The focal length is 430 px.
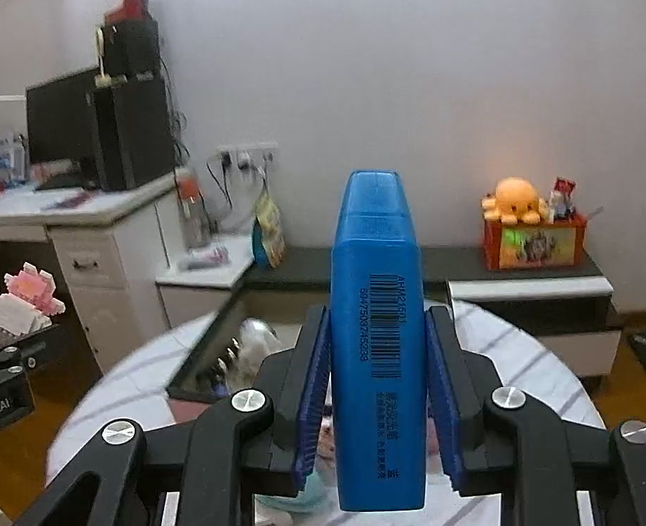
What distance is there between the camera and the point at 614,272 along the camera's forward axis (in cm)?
140.4

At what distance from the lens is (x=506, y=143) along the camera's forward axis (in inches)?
51.88

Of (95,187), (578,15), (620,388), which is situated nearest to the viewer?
(578,15)

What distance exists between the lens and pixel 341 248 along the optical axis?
11.6 centimetres

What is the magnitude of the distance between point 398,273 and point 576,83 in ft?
4.80

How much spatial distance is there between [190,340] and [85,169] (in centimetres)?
142.0

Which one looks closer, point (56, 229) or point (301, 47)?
point (56, 229)

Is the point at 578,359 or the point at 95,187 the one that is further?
the point at 95,187

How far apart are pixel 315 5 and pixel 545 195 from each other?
3.393 feet

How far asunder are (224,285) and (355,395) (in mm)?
1272

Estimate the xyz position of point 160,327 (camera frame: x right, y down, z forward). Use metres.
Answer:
(-0.566, 0.232, 1.425)

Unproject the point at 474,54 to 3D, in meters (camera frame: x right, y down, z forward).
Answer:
(0.481, -0.668, 1.219)

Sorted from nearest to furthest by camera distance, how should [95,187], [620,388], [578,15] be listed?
[578,15] < [620,388] < [95,187]

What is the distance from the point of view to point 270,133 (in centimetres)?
148.8

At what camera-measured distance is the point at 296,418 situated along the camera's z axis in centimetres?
7.8

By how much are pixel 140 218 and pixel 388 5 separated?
3.482ft

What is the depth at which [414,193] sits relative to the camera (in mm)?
1464

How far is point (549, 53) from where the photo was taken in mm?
1155

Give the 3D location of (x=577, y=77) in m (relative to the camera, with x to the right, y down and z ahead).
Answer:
(0.841, -0.604, 1.162)

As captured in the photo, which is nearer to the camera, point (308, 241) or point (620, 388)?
point (620, 388)

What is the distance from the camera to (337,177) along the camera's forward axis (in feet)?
4.93

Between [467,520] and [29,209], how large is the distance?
1592mm

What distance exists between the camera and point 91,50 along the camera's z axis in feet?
4.97
